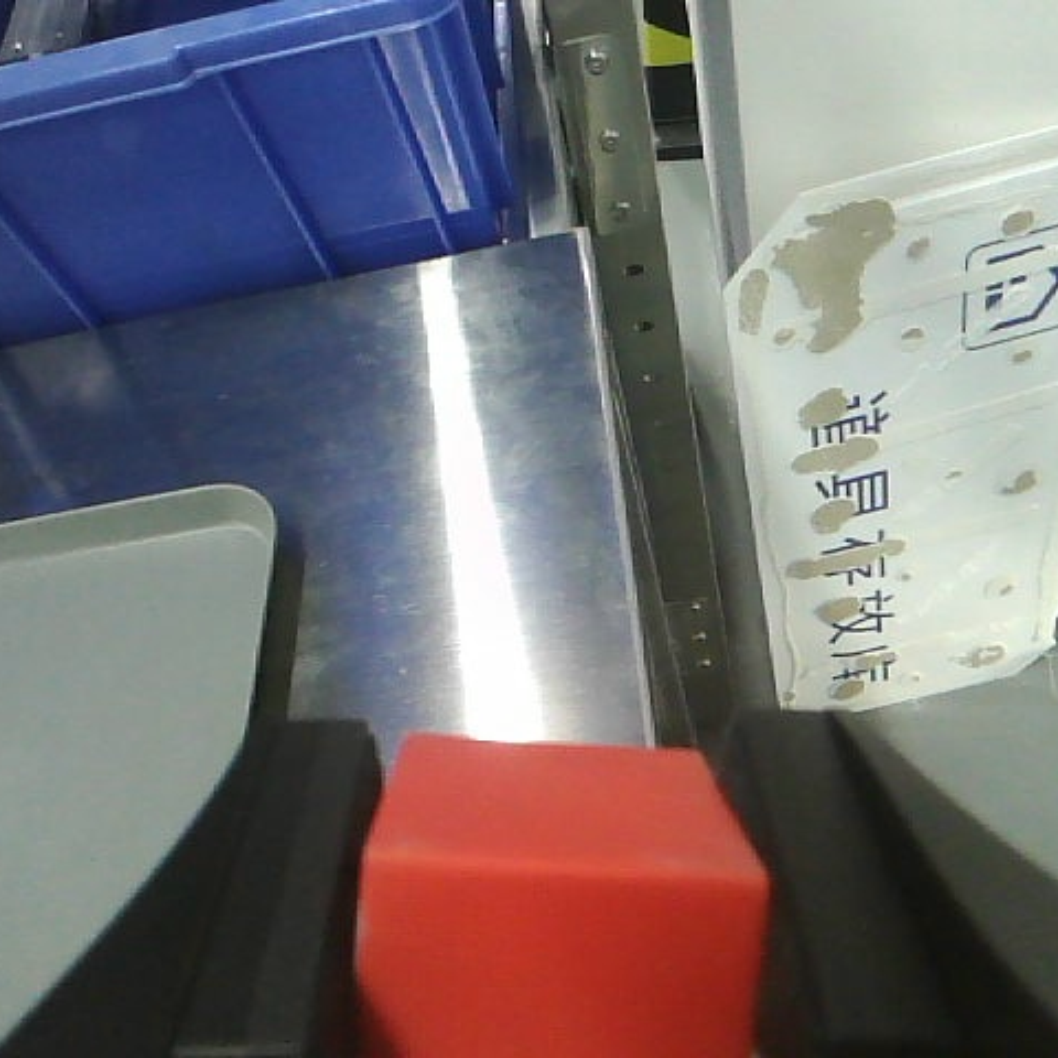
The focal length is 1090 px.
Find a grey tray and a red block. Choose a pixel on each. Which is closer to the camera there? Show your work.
Grey tray: at (51, 671), depth: about 42.4 cm
Red block: at (565, 898), depth: about 8.7 cm
Depths: 8.7 < 42.4
Closer to the camera: red block
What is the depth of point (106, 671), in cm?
41.7
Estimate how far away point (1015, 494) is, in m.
1.016
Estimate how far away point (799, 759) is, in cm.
10.5
